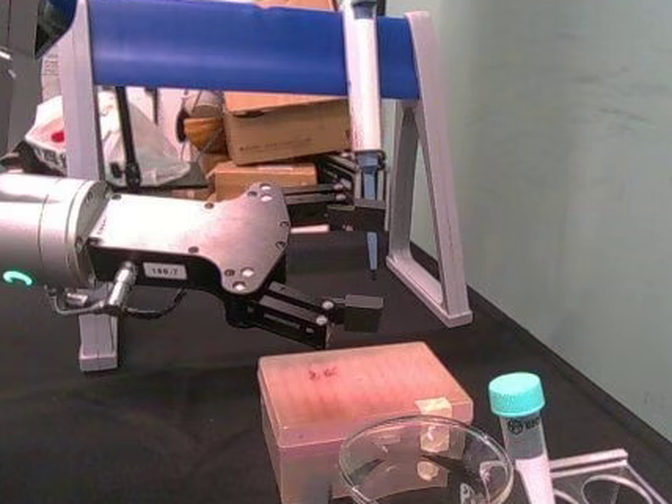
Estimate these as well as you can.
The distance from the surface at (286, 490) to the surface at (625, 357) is 76 cm.
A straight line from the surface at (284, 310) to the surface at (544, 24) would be 98 cm long.
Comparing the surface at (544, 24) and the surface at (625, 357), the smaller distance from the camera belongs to the surface at (625, 357).
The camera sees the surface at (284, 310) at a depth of 29 cm.
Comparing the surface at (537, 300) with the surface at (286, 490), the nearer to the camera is the surface at (286, 490).
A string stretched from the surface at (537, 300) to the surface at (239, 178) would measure 107 cm.
